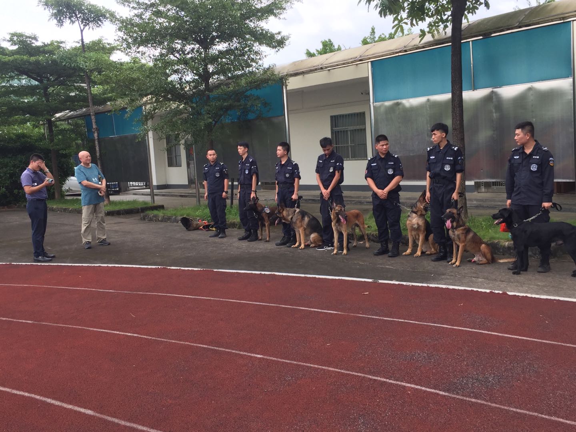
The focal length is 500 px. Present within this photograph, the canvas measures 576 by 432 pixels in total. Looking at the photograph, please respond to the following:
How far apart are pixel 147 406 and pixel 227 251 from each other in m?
5.58

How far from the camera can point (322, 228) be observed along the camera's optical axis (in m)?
9.11

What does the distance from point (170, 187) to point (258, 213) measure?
16.0m

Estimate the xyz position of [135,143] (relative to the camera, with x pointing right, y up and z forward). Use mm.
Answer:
(-5898, 2821, 19312)

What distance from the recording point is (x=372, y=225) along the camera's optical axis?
9938 millimetres

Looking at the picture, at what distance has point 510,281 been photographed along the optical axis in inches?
245

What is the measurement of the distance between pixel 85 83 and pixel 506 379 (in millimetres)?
17849

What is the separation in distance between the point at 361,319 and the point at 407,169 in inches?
316

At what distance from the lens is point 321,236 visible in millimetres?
8961

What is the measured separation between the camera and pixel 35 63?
1661 cm

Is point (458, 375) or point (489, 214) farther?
point (489, 214)

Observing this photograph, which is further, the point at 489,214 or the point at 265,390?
the point at 489,214

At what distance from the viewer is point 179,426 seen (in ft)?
10.6

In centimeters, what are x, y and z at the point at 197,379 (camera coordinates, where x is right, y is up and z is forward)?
(-70, -127, 390)

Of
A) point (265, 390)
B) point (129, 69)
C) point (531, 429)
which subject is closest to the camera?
point (531, 429)

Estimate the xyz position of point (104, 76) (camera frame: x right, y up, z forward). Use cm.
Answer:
(-489, 372, 1333)

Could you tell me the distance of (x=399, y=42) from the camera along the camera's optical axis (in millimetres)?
12930

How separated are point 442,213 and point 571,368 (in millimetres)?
3735

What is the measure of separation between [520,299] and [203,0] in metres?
10.1

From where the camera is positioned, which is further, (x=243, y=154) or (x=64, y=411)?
(x=243, y=154)

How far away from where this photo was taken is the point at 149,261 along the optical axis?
8602 millimetres

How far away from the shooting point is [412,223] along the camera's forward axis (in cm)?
782

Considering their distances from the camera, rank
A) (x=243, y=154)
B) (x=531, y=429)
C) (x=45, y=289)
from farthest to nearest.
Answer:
(x=243, y=154), (x=45, y=289), (x=531, y=429)
